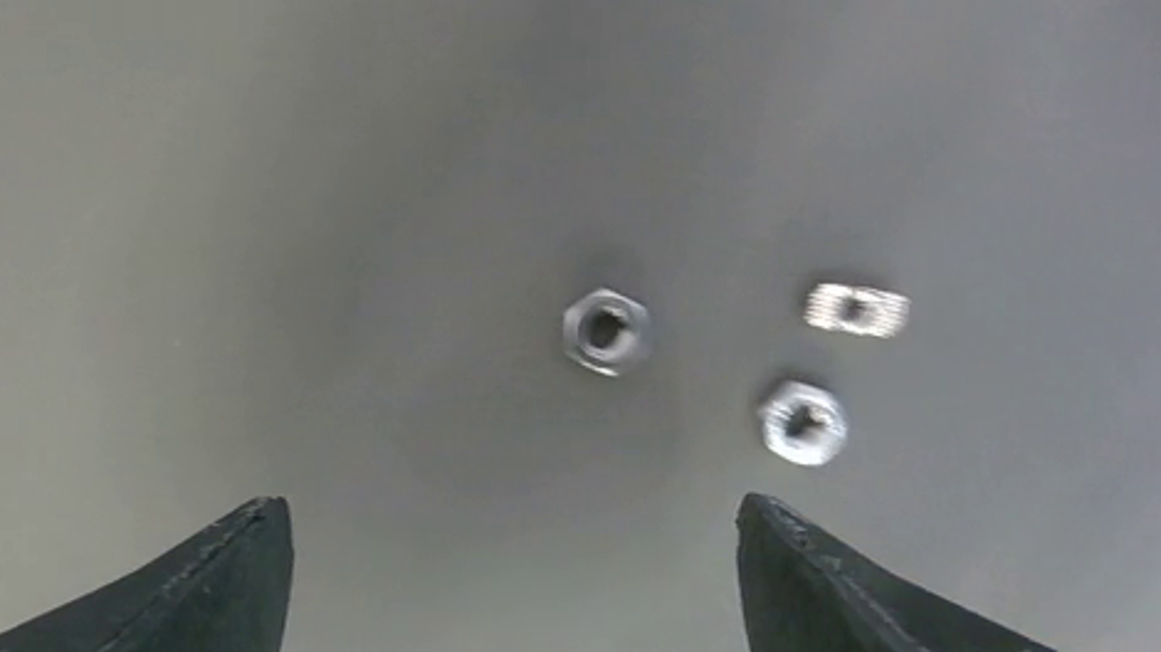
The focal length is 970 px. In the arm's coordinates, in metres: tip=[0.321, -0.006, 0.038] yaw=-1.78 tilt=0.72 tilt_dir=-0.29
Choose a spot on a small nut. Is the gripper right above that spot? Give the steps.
Small nut: pixel (603, 322)
Spot straight below the gripper: (503, 482)
Error right in the image ~ 0.018 m
Error up in the image ~ 0.028 m
Image right, in the arm's axes = (cos(yaw), sin(yaw)) = (cos(-1.78), sin(-1.78)) = (-0.208, -0.978)
Image up, in the arm's axes = (-sin(yaw), cos(yaw)) = (0.978, -0.208)
Move = error right * image right + error up * image up = 0.018 * (-0.208, -0.978) + 0.028 * (0.978, -0.208) = (0.024, -0.023) m
Target = tip + move = (0.321, -0.006) + (0.024, -0.023) = (0.345, -0.029) m
Distance to move = sqrt(0.024**2 + (-0.023)**2) = 0.033 m
Lined up (within 0.02 m)? 0.033 >= 0.02, so no
